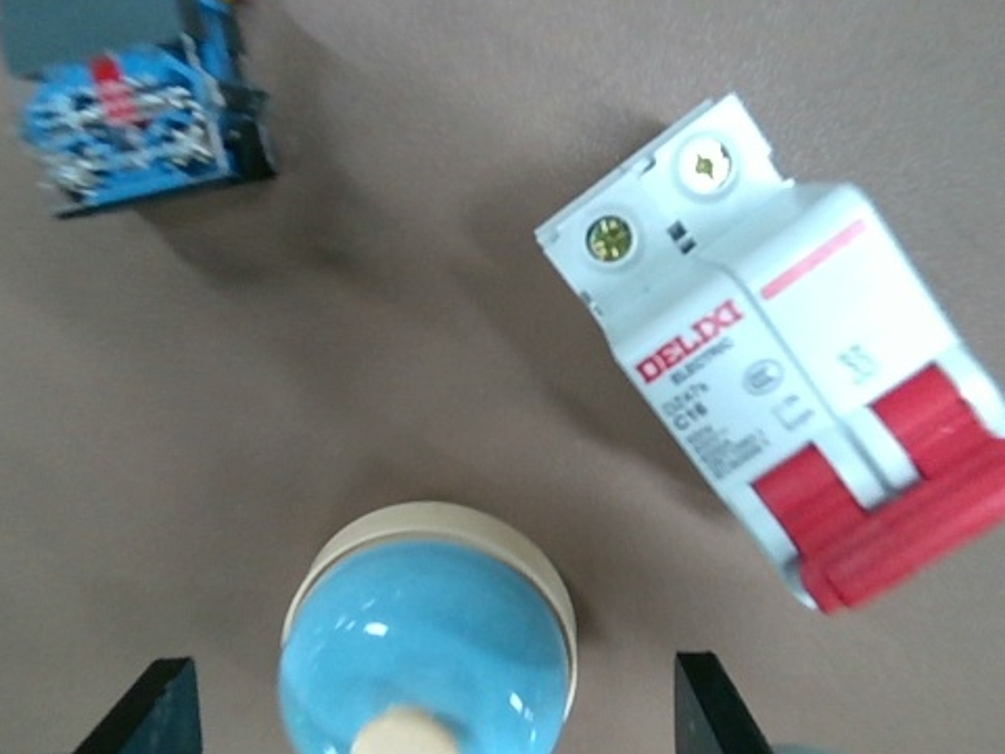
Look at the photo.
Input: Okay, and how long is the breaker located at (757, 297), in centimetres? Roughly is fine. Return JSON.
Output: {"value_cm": 7}
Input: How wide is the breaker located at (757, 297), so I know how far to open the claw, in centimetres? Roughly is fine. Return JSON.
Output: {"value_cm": 3}
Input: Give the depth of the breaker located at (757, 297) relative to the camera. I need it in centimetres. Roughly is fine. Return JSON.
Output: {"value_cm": 10}
